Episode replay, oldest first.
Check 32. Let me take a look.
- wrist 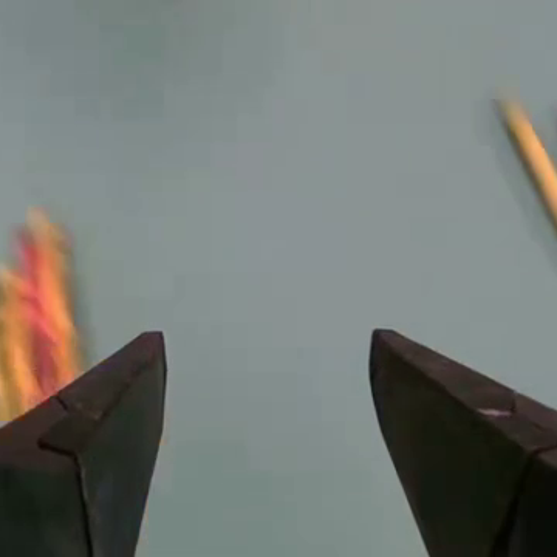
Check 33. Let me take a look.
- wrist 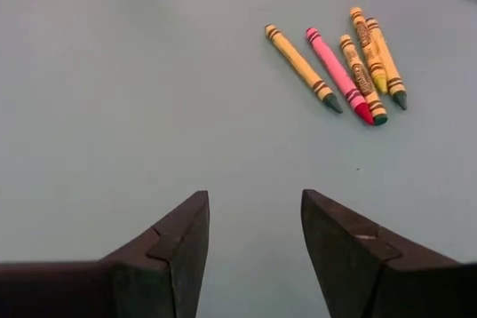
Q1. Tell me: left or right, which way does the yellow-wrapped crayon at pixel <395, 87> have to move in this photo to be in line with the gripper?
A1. Left

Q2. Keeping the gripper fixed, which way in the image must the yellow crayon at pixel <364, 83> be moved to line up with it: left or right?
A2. Left

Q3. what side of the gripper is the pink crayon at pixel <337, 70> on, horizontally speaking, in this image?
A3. Right

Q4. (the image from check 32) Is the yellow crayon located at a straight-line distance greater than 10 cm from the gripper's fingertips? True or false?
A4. True

